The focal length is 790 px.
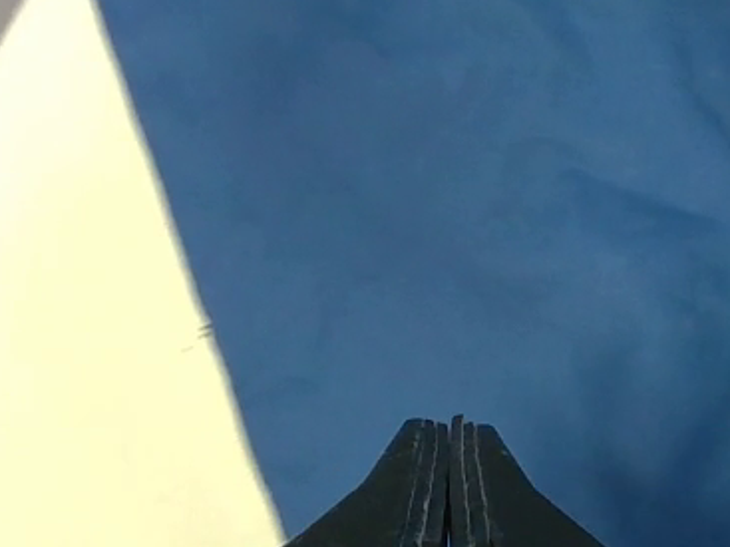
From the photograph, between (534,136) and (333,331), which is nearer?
(534,136)

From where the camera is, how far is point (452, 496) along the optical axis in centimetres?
10.2

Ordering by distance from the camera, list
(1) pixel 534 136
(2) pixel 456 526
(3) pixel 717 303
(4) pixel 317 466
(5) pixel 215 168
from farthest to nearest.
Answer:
(5) pixel 215 168 > (4) pixel 317 466 > (1) pixel 534 136 > (3) pixel 717 303 > (2) pixel 456 526

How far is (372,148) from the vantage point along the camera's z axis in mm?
236

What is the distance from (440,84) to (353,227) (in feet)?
0.161

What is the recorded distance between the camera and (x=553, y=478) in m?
0.192

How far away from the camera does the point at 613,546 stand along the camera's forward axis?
182 millimetres

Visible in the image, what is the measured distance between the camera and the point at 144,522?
11.29 inches

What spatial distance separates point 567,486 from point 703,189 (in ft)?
0.260

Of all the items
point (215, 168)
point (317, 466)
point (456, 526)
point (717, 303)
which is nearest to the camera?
point (456, 526)

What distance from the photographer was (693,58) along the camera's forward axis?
7.16 inches

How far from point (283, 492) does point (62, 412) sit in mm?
122

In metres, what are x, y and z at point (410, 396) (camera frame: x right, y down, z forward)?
(0.013, 0.035, 0.220)

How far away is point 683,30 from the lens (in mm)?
184

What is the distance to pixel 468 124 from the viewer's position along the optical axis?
21.7cm

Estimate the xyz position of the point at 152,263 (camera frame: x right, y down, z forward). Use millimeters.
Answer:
(-77, -3, 297)

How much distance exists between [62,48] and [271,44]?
12.2 centimetres

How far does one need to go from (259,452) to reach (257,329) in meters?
0.040

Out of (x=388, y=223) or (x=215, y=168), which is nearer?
(x=388, y=223)

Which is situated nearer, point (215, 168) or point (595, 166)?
point (595, 166)

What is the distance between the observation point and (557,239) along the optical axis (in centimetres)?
19.8

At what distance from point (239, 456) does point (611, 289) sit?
0.137 meters

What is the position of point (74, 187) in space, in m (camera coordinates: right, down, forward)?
(-0.115, -0.033, 0.329)
